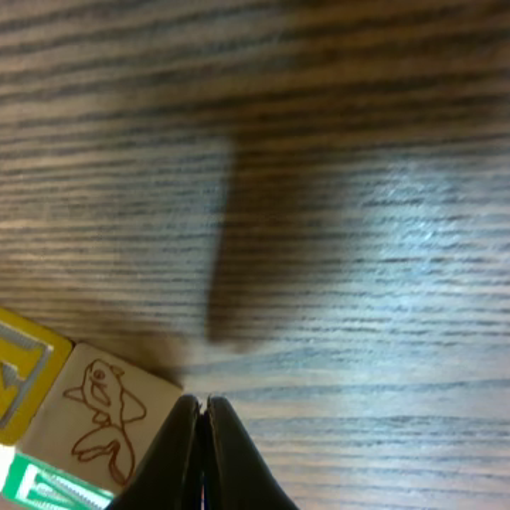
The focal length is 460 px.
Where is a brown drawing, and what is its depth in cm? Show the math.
Position in the image: (101, 391)
Edge pixels: (93, 458), (113, 366)
Size in pixels = √((113 − 93)² + (458 − 366)²) = 94 px
True size ≈ 2.2 cm
Distance = focal length × true size / size in pixels = 460 × 2.2 / 94 = 10.8 cm
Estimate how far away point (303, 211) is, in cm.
7.7
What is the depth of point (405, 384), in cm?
9.7
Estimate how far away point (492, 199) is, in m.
0.068
